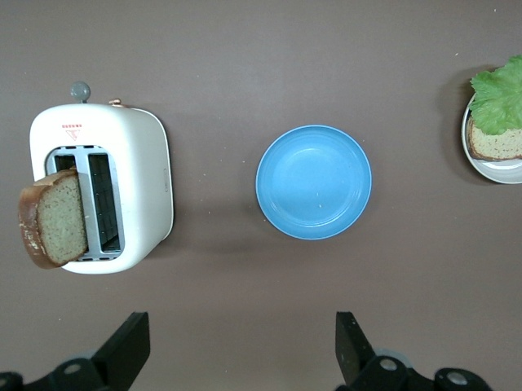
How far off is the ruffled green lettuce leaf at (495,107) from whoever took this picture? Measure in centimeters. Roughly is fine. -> 51 centimeters.
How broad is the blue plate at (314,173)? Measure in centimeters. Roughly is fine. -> 20 centimeters.
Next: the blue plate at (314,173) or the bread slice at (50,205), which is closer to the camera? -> The bread slice.
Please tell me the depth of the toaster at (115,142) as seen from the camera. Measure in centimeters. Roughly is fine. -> 39 centimeters.
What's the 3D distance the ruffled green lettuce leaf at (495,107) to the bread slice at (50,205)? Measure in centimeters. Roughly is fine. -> 65 centimeters.
